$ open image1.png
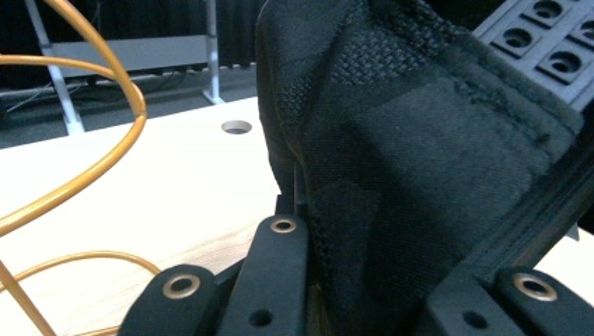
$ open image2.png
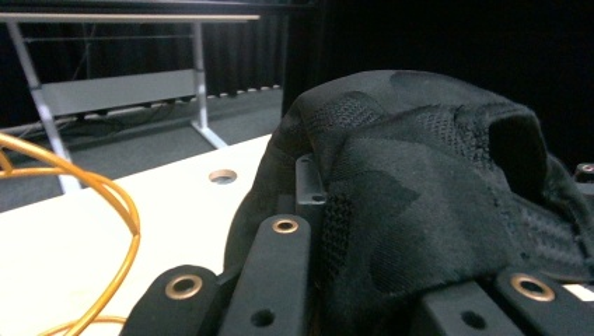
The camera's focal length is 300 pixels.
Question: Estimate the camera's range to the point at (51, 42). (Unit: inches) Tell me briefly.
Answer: The point at (51, 42) sits about 60 inches away.

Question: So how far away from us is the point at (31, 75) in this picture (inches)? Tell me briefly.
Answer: It's 50 inches away.

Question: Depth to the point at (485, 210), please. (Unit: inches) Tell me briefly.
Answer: Maybe 3 inches.

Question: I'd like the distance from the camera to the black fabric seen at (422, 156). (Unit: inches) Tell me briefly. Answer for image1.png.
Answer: It's about 2 inches away.

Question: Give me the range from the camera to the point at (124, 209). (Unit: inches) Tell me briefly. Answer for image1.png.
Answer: Looks like 13 inches.

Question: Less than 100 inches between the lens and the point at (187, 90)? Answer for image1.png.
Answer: yes

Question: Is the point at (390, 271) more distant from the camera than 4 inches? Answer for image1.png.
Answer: no

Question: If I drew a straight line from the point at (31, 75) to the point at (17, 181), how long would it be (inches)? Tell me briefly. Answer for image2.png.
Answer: Estimated: 19 inches.

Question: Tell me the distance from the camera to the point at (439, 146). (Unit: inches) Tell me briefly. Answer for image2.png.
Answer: I'd estimate 3 inches.

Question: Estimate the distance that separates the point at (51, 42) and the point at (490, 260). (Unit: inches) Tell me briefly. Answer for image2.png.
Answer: 81 inches

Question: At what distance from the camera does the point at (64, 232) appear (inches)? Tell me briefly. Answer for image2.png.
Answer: Roughly 15 inches from the viewpoint.

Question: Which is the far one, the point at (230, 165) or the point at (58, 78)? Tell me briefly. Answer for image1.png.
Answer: The farther one is the point at (58, 78).

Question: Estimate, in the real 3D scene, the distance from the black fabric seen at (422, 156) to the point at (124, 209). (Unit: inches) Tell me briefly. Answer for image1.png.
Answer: Approximately 14 inches.

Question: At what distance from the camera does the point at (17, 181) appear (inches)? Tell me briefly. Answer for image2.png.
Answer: About 54 inches.

